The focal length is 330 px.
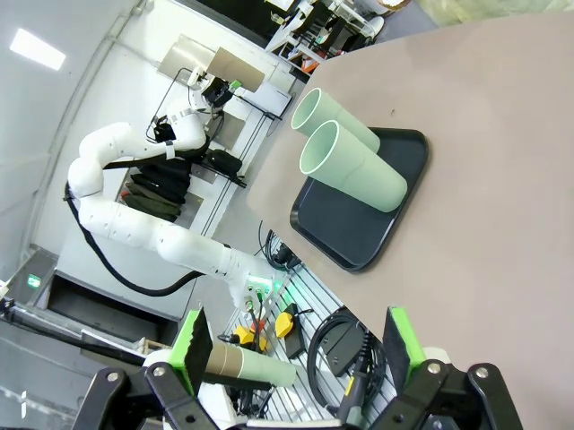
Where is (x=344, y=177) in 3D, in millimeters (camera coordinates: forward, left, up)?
(441, -74, 63)

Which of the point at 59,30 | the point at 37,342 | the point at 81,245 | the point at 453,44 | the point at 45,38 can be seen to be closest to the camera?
the point at 453,44

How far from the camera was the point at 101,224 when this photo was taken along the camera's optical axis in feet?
2.521

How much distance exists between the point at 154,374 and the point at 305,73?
3.660m

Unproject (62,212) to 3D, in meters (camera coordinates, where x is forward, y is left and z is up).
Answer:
(3.633, 3.074, 0.148)

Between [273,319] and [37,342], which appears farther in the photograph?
[37,342]

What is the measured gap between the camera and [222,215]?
451.4 centimetres

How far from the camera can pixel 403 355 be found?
0.376ft

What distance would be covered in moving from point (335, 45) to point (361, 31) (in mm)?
307

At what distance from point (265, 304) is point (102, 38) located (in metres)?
3.888

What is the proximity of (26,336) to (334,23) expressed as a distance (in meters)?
4.746

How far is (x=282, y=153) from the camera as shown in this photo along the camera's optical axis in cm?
103.6

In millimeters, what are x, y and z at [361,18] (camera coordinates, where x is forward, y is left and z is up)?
(2686, -691, 2002)

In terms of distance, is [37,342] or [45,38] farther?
[37,342]

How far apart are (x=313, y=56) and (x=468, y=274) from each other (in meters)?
3.088

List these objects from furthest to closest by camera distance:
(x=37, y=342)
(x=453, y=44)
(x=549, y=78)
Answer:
(x=37, y=342), (x=453, y=44), (x=549, y=78)

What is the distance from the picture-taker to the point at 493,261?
0.325 m

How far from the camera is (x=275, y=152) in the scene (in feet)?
3.602

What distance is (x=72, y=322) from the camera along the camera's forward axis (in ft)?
13.202

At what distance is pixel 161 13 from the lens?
3421mm

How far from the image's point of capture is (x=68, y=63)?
100.24 inches

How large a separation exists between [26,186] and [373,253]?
3.869 metres

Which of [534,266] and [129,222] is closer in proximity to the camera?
[534,266]
